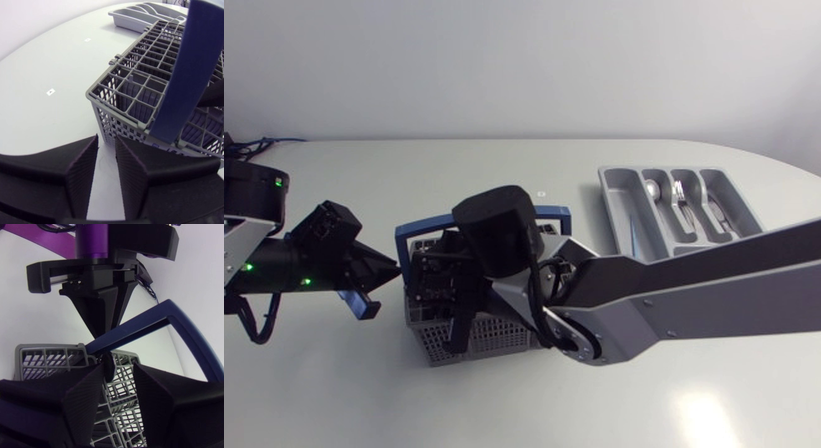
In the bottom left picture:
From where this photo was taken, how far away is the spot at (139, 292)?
72.4 centimetres
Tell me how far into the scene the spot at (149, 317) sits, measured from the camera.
9.2 centimetres
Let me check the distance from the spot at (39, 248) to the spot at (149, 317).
42.3 centimetres
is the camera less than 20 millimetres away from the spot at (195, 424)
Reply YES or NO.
NO
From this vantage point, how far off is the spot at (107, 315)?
13.6 centimetres
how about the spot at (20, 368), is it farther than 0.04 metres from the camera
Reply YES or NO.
YES
